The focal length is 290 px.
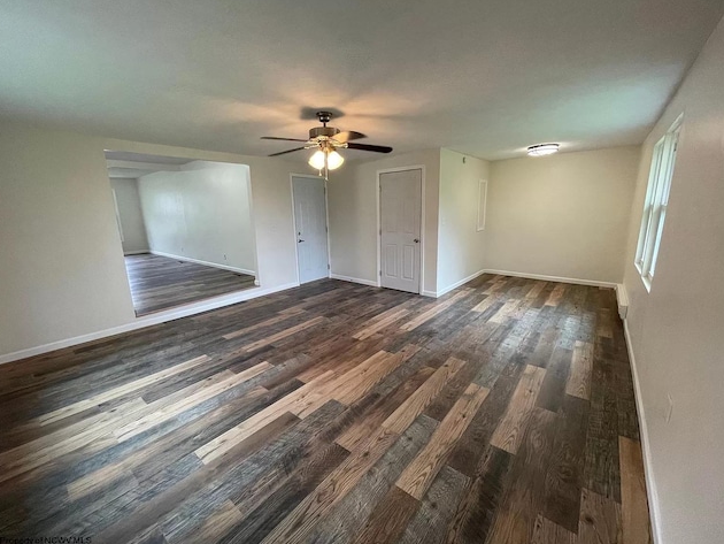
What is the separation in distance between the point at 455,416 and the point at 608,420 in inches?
42.0

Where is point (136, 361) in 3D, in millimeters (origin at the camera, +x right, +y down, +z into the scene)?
(-2381, 944, 3035)

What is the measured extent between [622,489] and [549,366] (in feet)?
4.23

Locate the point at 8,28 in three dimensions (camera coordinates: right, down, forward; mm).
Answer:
(-1709, -1178, 1377)

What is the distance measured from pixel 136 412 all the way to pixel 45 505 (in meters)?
0.74

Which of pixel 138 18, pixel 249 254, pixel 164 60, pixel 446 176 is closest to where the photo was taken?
pixel 138 18

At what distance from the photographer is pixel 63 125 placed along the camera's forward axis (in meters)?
2.96

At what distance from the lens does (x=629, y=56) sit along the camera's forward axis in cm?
179

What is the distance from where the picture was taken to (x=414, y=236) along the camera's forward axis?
5.00 metres

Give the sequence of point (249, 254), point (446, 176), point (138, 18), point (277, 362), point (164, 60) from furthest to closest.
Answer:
1. point (249, 254)
2. point (446, 176)
3. point (277, 362)
4. point (164, 60)
5. point (138, 18)

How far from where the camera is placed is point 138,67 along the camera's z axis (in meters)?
1.79

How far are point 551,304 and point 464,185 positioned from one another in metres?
2.45

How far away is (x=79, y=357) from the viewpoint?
315 centimetres

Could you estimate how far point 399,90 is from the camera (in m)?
2.18

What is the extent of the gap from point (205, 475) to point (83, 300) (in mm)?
3126

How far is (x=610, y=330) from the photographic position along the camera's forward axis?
3.50 metres

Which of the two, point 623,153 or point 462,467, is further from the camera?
point 623,153

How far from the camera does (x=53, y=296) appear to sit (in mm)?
3262

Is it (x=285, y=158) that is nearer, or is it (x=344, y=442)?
(x=344, y=442)

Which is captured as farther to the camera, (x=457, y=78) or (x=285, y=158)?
(x=285, y=158)

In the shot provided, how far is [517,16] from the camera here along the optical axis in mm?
1376

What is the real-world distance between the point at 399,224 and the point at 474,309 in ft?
6.32

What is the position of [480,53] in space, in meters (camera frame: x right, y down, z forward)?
(0.70, -1.28, 1.69)
